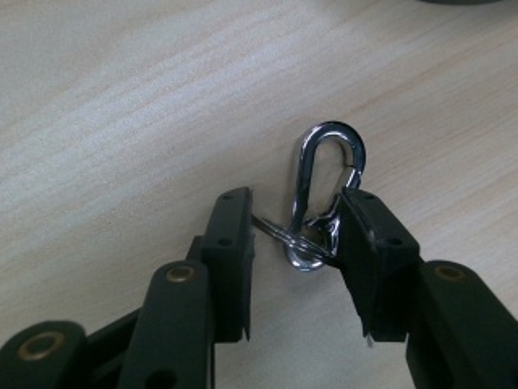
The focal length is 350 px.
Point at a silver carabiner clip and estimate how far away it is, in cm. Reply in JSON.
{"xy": [308, 253], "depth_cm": 11.0}
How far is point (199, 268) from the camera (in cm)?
7.0
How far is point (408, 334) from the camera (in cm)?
7.3
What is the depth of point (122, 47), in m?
0.102
